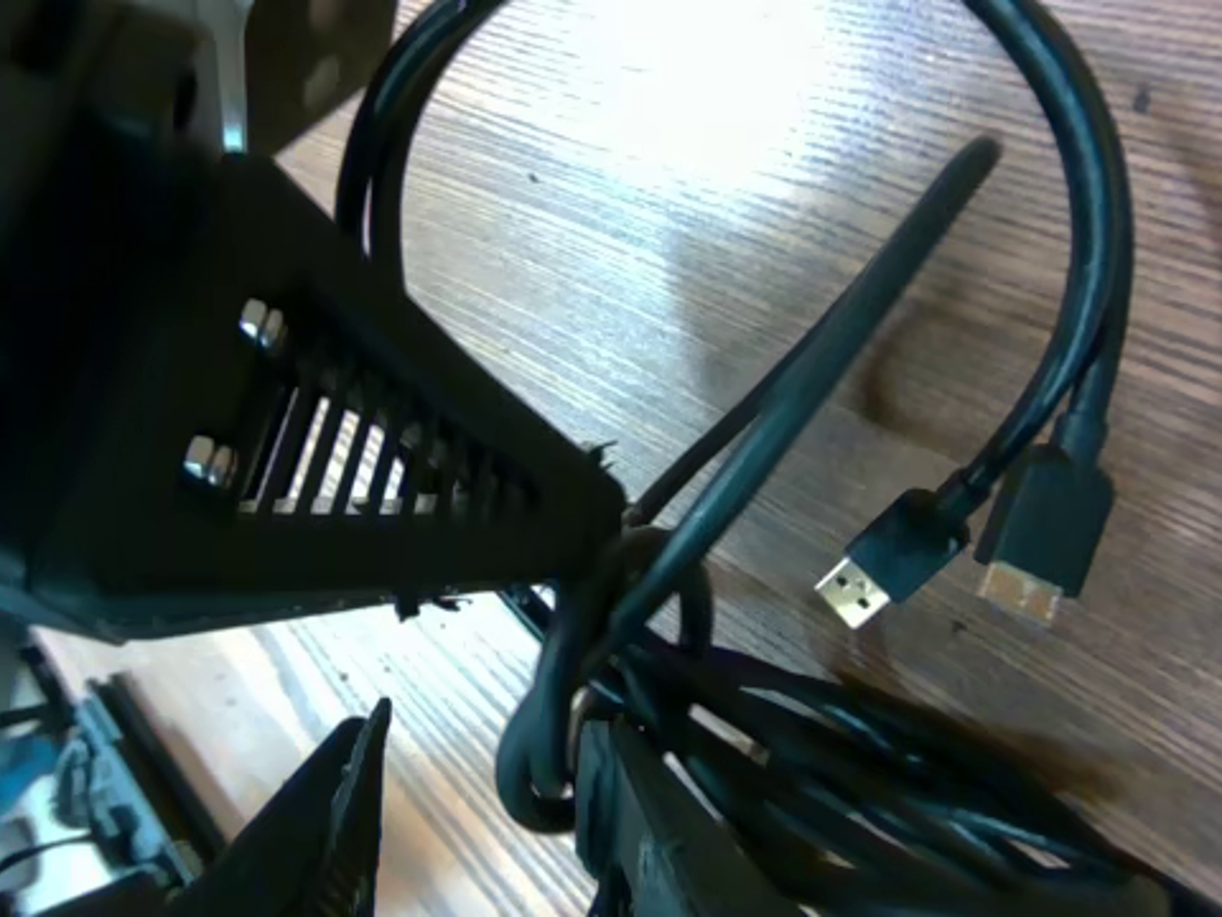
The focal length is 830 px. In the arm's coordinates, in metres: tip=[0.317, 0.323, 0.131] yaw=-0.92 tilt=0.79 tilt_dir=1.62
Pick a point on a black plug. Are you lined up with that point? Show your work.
Black plug: pixel (1055, 497)
Where the gripper would land if lowered straight down: (862, 593)
Offset right in the image ≈ 0.045 m
Offset up in the image ≈ 0.028 m
Image right, in the arm's axes = (cos(yaw), sin(yaw)) = (cos(-0.92), sin(-0.92)) = (0.606, -0.796)
Image up, in the arm's axes = (-sin(yaw), cos(yaw)) = (0.796, 0.606)
Move = offset right * image right + offset up * image up = 0.045 * (0.606, -0.796) + 0.028 * (0.796, 0.606) = (0.050, -0.019) m
New position = tip + move = (0.317, 0.323) + (0.050, -0.019) = (0.367, 0.304) m
Distance to move = sqrt(0.050^2 + (-0.019)^2) = 0.053 m
Lined up (within 0.02 m)? 0.053 >= 0.02, so no
